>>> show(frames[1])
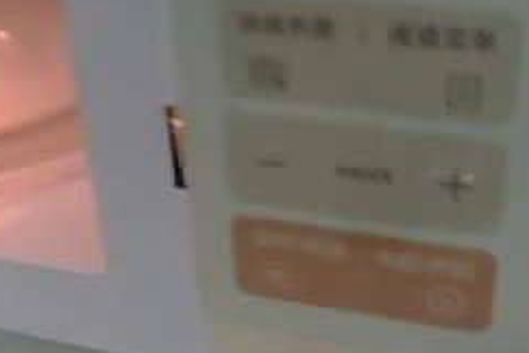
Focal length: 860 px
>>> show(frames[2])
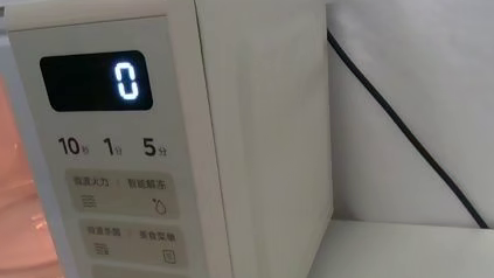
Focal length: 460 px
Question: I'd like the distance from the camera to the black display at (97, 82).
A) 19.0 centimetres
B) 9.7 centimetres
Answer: A

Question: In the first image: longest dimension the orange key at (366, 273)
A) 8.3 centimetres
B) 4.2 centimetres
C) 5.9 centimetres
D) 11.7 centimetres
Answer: C

